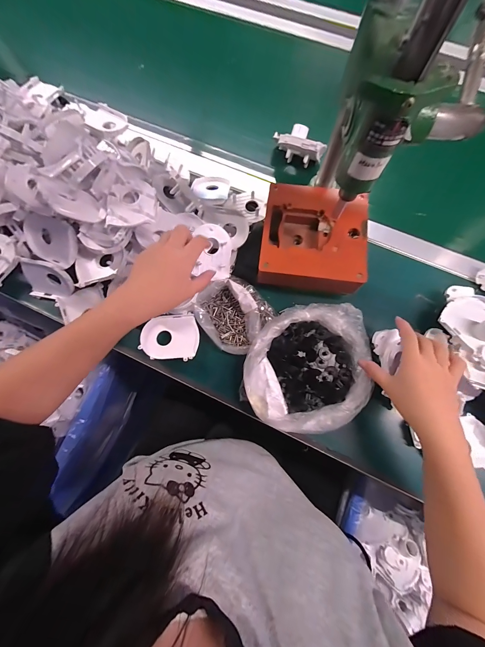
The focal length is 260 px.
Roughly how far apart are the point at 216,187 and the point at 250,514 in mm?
480

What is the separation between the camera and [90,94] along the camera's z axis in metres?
1.05

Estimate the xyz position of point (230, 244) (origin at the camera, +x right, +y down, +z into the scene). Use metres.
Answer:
(-0.019, -0.124, 0.412)

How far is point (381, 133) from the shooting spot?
221 millimetres

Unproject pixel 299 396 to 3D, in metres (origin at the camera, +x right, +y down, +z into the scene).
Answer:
(0.084, 0.108, 0.389)

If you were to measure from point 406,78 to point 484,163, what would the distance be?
89.5 cm

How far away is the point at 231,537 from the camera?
0.23m

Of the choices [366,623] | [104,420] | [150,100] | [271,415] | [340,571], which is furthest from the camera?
[150,100]

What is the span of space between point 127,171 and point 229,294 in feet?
0.73

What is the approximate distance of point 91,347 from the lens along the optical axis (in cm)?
28.8

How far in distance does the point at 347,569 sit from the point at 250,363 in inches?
8.91

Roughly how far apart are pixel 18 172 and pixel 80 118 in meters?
0.17

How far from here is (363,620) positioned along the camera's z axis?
19.3cm

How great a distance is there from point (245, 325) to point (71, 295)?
0.28 metres

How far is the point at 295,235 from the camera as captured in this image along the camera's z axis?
0.42 m

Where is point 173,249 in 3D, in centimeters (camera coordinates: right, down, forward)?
(-8.0, -8.7, 30.9)

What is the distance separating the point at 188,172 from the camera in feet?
1.57

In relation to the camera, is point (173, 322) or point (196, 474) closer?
point (196, 474)

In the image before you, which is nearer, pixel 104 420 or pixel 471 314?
pixel 471 314

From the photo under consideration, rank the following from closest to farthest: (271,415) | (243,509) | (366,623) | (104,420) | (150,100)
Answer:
(366,623) < (243,509) < (271,415) < (104,420) < (150,100)

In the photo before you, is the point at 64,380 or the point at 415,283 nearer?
the point at 64,380

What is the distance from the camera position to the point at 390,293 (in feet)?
1.76

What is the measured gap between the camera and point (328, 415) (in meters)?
0.36
